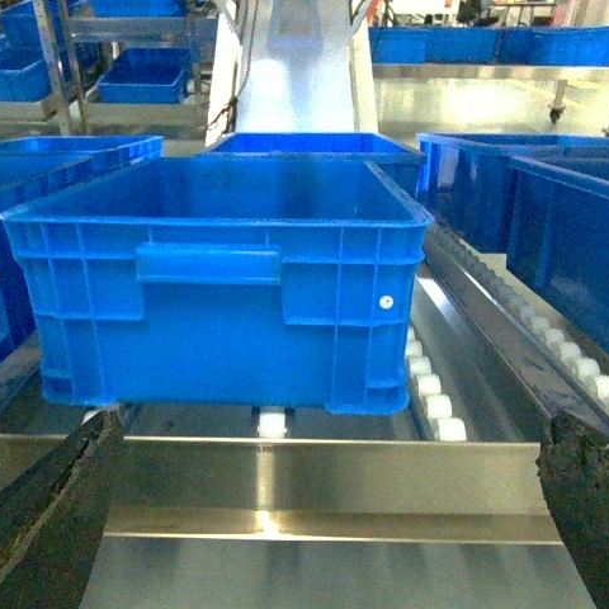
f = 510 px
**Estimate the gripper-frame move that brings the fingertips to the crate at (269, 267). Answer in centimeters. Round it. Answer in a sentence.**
Move 2 cm to the left, 8 cm down and 25 cm forward.

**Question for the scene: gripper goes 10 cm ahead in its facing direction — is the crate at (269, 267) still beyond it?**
yes

